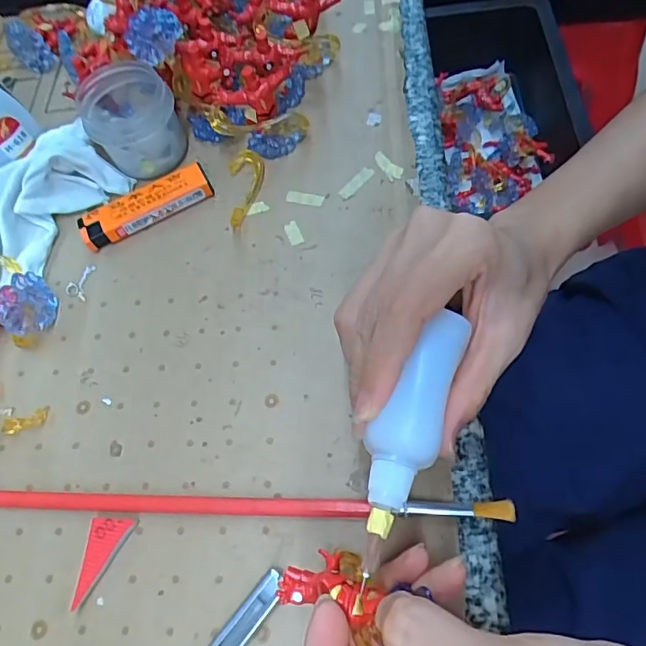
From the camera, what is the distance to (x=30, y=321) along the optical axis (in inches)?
11.39

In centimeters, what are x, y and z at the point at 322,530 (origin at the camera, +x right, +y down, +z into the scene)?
(0.0, 9.2, 23.6)

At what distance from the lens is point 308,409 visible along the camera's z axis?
0.260 m

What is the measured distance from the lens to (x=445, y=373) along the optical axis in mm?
205

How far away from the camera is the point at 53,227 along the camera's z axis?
13.00 inches

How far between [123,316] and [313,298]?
0.353 feet

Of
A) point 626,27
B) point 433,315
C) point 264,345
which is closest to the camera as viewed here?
point 433,315

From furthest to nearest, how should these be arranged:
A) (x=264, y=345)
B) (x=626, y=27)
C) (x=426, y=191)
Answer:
(x=626, y=27) > (x=426, y=191) > (x=264, y=345)

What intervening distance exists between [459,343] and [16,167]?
0.293 meters

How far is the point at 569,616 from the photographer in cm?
36.8

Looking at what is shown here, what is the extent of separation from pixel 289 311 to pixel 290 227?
0.053 m

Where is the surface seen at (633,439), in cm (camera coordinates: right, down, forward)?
(21.5, 8.1, 36.7)

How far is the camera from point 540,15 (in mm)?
621

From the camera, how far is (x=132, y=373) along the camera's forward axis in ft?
0.921

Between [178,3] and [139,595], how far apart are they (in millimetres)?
345

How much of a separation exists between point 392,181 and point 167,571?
0.774 ft

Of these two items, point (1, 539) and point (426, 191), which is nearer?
point (1, 539)

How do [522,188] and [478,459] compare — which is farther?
[522,188]

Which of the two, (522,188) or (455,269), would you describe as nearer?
(455,269)

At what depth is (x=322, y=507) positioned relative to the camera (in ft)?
0.769

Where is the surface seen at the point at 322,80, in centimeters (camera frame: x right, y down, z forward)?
(0.0, -16.4, 35.9)

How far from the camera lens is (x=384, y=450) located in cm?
19.5

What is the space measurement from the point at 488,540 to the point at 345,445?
7.5 centimetres
